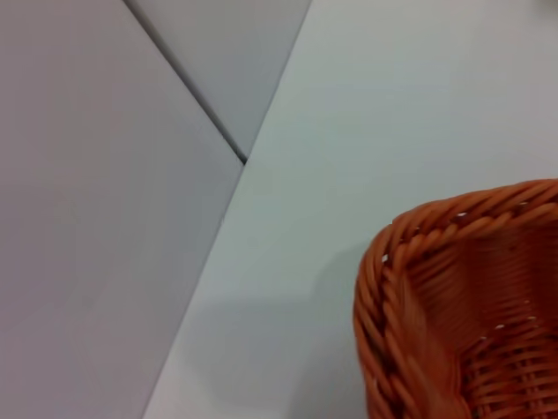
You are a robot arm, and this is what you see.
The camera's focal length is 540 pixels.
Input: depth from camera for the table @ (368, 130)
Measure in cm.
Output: Approximately 30.8 cm.
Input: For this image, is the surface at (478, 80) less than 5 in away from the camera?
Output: no
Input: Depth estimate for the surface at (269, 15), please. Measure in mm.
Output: It's roughly 314 mm from the lens.
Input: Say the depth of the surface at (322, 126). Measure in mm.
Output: 318 mm, roughly.
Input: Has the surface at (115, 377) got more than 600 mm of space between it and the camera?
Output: no
